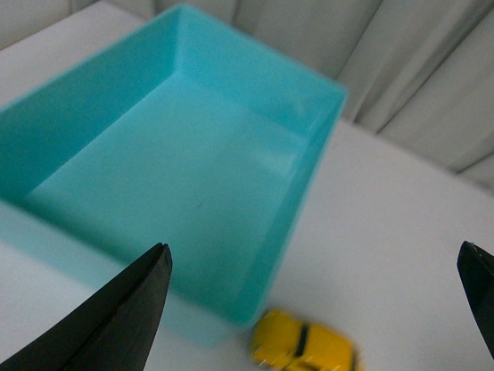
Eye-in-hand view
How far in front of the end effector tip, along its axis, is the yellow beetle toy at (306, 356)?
~9.4 cm
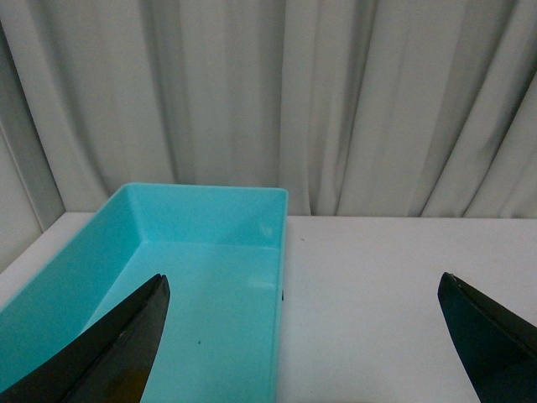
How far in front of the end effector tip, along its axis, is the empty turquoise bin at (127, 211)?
~34.6 cm
